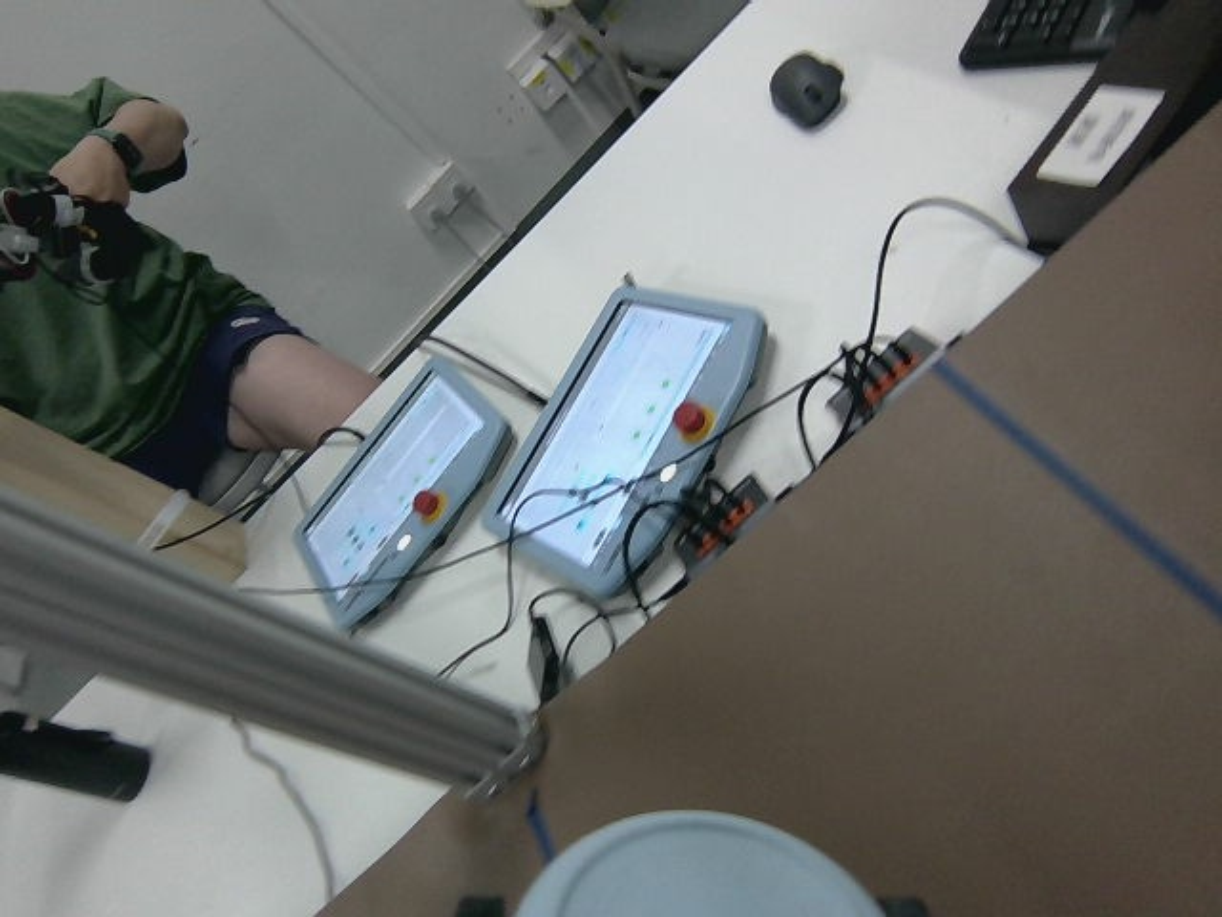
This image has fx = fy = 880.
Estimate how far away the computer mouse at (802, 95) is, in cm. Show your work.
True span ~ 6.7 cm
Edge pixels: (791, 120), (820, 60)
Apparent span = sqrt((820 - 791)**2 + (120 - 60)**2) = 67 px
Distance from the camera = focal length * true span / apparent span = 880 * 6.7 / 67 = 88.0 cm
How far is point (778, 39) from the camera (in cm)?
104.2
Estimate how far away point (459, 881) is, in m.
0.62
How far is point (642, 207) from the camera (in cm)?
105.2
